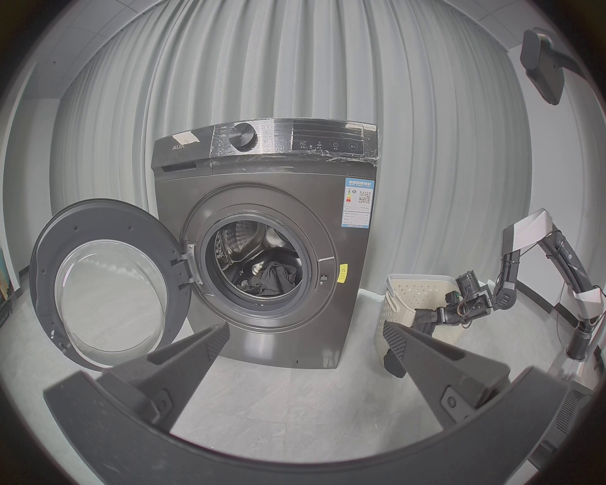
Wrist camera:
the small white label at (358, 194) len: 111 millimetres.
